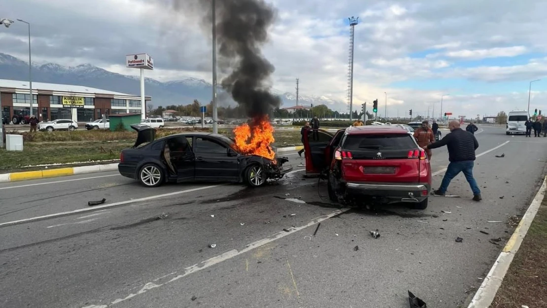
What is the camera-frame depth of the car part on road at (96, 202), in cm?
627.0
